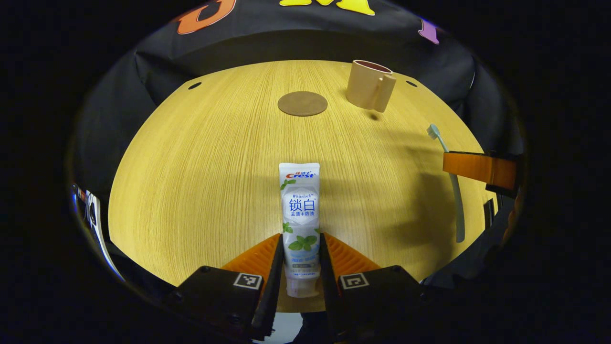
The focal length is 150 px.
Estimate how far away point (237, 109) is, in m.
0.229
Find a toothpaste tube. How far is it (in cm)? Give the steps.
Pixel: (300, 222)
Edge pixels: (282, 230), (319, 230)
Apparent size = 319 − 282 = 37 px
True size ≈ 2.9 cm
Depth = focal length × true size / apparent size = 150 × 2.9 / 37 = 11.8 cm
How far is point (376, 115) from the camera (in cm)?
23.7
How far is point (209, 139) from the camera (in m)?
0.192
